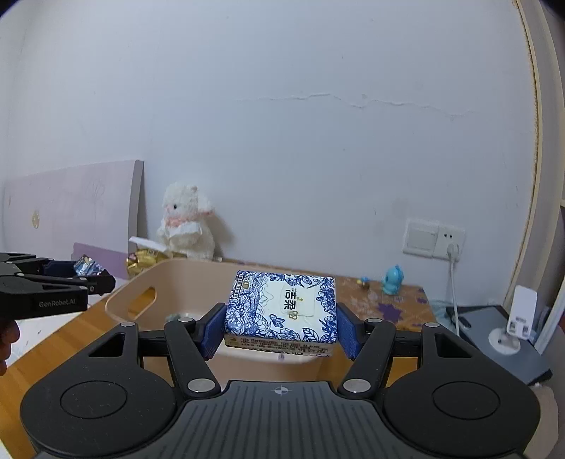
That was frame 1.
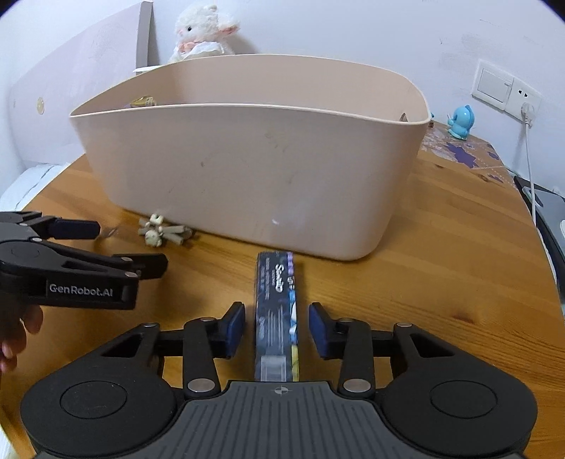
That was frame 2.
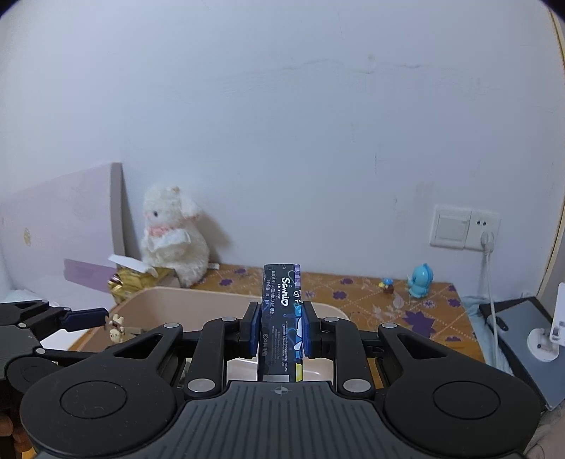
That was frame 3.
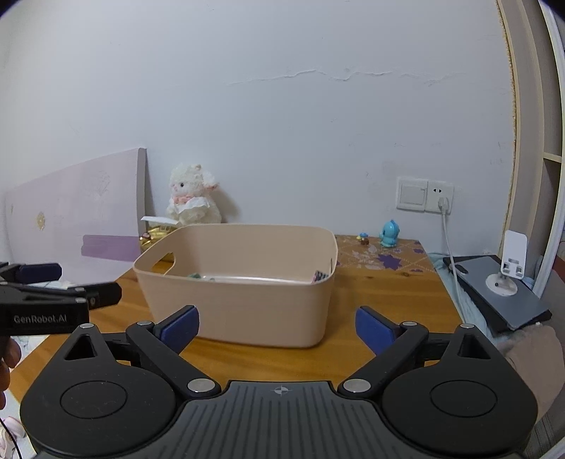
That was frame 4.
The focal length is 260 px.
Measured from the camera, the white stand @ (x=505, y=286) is 0.48 metres away.
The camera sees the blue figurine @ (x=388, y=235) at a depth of 0.65 metres.
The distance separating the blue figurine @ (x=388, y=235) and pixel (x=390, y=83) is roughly 0.41 metres.
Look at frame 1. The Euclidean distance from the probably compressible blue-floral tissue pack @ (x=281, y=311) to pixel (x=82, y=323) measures 0.50 metres.
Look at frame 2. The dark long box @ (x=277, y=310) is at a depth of 0.13 metres.
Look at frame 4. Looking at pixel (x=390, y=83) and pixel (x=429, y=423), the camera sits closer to pixel (x=429, y=423).
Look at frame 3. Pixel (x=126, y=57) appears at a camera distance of 0.48 metres.
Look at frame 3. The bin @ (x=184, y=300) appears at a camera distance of 0.35 metres.
